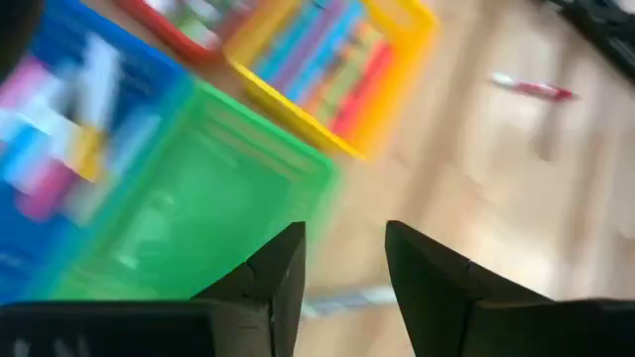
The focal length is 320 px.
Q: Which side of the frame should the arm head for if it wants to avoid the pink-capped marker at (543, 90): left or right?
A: Left.
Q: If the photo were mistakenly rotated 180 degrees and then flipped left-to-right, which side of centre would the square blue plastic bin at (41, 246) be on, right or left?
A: Left.
